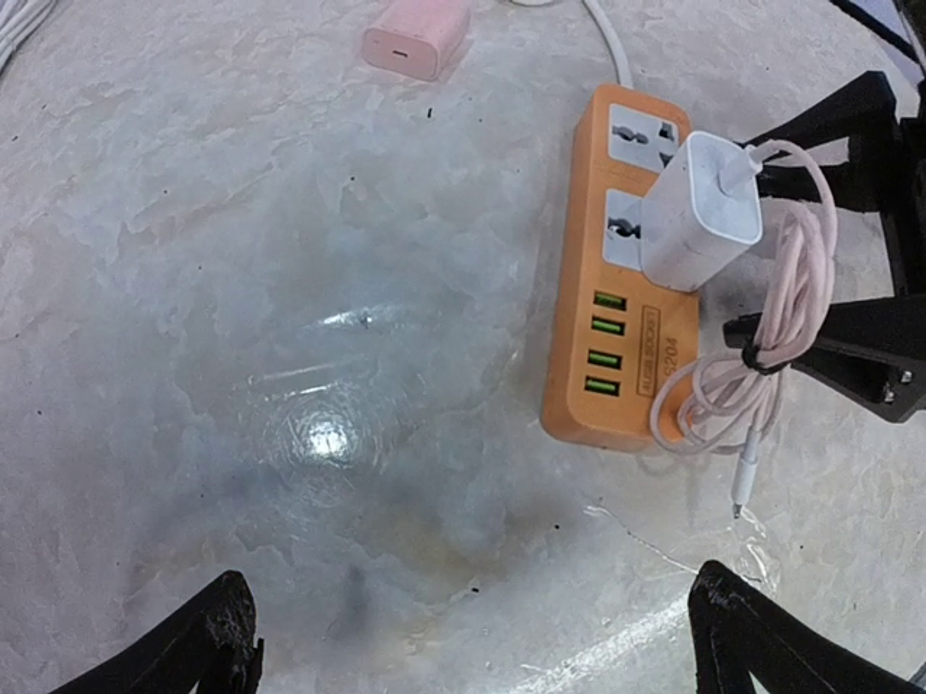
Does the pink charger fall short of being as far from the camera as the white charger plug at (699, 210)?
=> no
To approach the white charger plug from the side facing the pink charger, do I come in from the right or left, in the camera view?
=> left
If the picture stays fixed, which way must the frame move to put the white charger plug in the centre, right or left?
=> right
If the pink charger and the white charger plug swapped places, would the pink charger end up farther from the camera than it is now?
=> no
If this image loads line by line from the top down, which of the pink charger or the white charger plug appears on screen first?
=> the pink charger
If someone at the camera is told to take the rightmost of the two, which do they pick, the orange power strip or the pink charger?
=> the orange power strip
